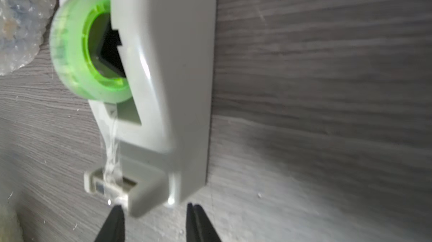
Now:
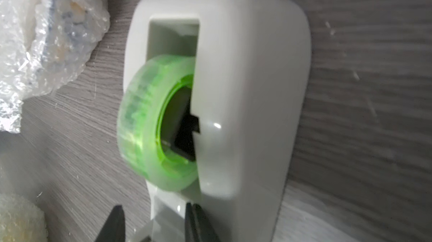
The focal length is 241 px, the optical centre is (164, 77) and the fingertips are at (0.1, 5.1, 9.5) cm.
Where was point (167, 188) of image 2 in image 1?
[106, 100]
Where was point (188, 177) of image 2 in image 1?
[123, 91]
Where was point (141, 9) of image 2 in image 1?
out of view
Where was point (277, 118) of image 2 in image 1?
[190, 33]
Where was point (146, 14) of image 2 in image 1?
out of view
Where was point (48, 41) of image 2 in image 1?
out of view
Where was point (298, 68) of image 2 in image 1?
out of view
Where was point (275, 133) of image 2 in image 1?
[191, 47]
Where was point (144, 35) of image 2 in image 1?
out of view
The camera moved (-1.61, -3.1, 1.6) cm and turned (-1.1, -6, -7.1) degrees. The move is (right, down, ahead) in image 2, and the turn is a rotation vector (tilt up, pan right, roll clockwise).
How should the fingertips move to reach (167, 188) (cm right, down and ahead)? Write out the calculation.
Match in image 1: (106, 100)
Lens distortion: small
With the camera's turn undone = (106, 100) rotated by (1.1, 6, 7.1) degrees = (130, 89)
Parallax in y = 89 - 188 = -99 px
Pixels from centre = 89 - 77 = 12 px
Depth = (focal length × move down - pixels from centre × move ahead) / parallax = (241 × (-3.1) - 12 × 1.6) / (-99) = (-747.1 - 19.2) / (-99) = -766.3 / (-99) = 7.7 cm
Right of the camera ≈ 0.1 cm
Down from the camera ≈ 3.3 cm
From the fingertips = (right, down, depth) - fingertips = (0.1, 3.3, 7.7) - (0.1, 5.1, 9.5) = (0.0, -1.8, -1.8) cm
Would closing now pinch that exact spot? no
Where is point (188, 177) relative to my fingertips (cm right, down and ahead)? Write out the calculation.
Match in image 1: (123, 91)
Lens distortion: small
With the camera's turn undone = (123, 91) rotated by (1.1, 6, 7.1) degrees = (147, 83)
Parallax in y = 83 - 177 = -94 px
Pixels from centre = 83 - 77 = 6 px
Depth = (focal length × move down - pixels from centre × move ahead) / parallax = (241 × (-3.1) - 6 × 1.6) / (-94) = (-747.1 - 9.6) / (-94) = -756.7 / (-94) = 8.1 cm
Right of the camera ≈ 0.8 cm
Down from the camera ≈ 3.1 cm
From the fingertips = (right, down, depth) - fingertips = (0.8, 3.1, 8.1) - (0.1, 5.1, 9.5) = (0.7, -2.0, -1.4) cm
Would closing now pinch that exact spot? no
